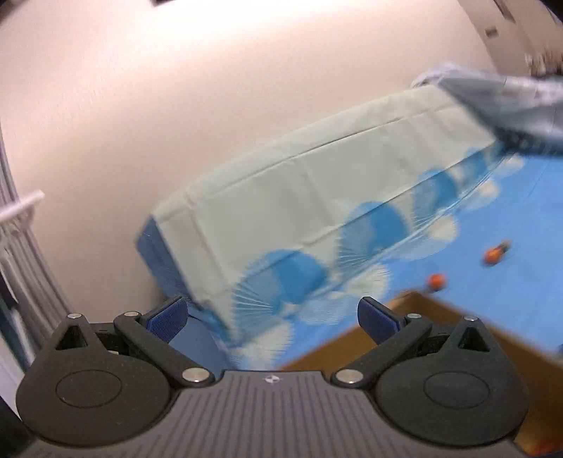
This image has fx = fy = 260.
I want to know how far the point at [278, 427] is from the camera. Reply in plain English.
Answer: From where the picture was taken, the point at [278, 427] is about 4.3 centimeters away.
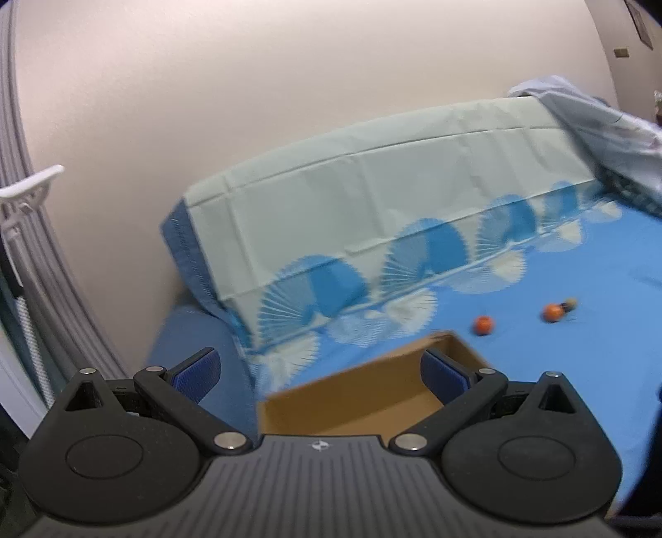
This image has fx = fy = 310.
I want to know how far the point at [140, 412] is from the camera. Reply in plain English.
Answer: From where the picture was taken, the point at [140, 412] is about 8.2 centimeters away.
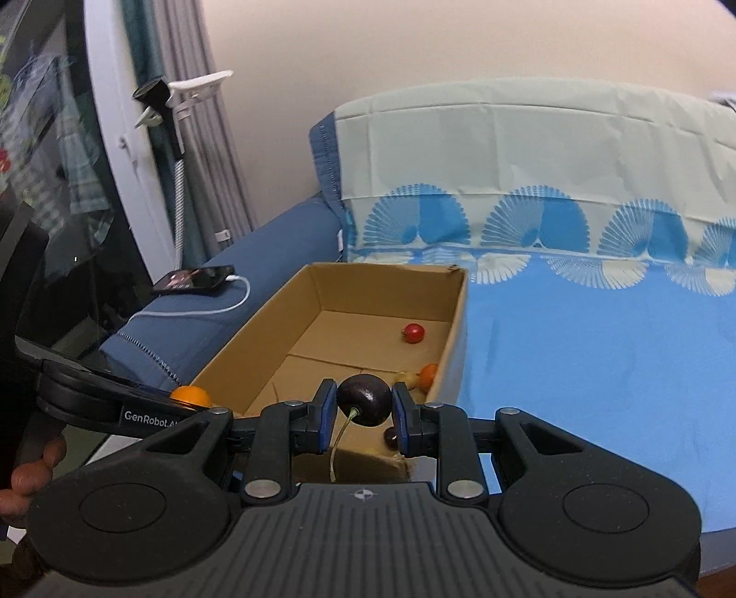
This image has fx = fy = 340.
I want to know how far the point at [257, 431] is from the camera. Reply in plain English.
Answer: From where the picture was taken, the point at [257, 431] is about 8.1 centimeters away.
